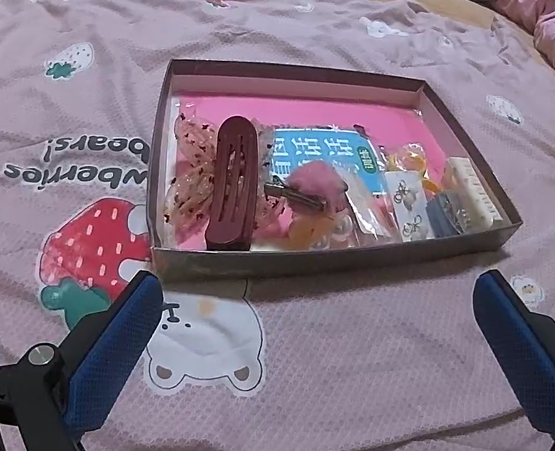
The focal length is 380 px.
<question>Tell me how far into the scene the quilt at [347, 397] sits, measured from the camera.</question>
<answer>215 mm</answer>
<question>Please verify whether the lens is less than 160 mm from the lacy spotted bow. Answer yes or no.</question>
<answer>No</answer>
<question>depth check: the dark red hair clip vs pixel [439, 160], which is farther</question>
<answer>Pixel [439, 160]</answer>
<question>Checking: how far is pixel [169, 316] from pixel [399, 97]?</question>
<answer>360 mm</answer>
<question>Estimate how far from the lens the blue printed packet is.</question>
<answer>353 mm</answer>
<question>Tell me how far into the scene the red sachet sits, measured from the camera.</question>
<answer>I can't spot any red sachet.</answer>
